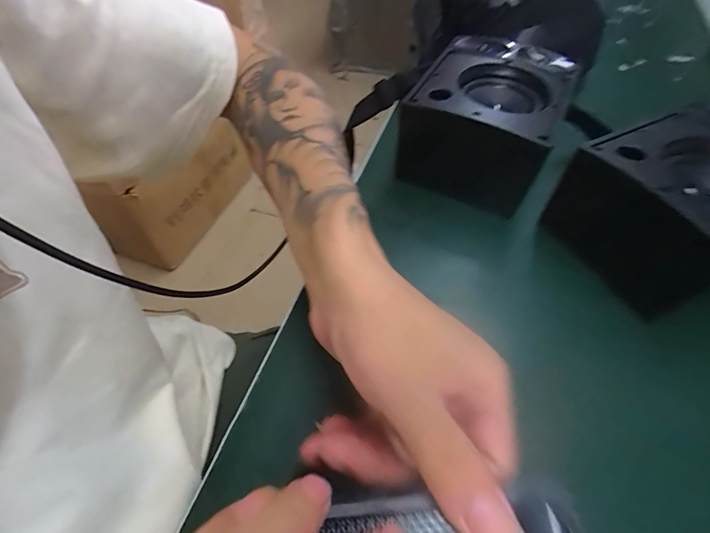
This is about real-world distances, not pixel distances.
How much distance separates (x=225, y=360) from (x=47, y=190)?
27.2cm

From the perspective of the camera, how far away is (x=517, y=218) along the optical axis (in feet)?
1.017

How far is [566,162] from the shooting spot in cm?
26.4

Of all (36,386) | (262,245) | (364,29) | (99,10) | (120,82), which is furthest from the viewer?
(364,29)

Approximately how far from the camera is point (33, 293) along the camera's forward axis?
250 mm

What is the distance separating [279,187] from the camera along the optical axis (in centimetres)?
25.5

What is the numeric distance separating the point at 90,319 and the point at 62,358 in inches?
1.40

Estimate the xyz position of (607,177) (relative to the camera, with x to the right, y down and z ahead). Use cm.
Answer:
(17.2, -6.0, 24.5)

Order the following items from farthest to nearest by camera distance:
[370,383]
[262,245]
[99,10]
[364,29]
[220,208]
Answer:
[364,29] → [262,245] → [220,208] → [99,10] → [370,383]

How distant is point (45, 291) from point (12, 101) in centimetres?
12.5

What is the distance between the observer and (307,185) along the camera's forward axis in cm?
22.9

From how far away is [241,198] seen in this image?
1.304 metres

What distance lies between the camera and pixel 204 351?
0.439 metres

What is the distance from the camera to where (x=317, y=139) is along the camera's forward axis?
25.3 centimetres

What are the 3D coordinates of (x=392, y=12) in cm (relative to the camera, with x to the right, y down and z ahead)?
(15.2, -103.5, 146.3)

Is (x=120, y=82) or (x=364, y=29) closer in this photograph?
(x=120, y=82)

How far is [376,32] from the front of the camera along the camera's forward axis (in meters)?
1.574

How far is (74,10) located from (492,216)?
32.0cm

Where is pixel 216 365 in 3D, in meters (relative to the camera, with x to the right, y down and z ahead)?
(-0.166, 0.118, 0.430)

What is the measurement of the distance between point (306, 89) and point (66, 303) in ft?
0.788

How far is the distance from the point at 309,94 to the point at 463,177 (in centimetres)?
14.4

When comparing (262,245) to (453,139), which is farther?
(262,245)

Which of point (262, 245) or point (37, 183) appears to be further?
point (262, 245)
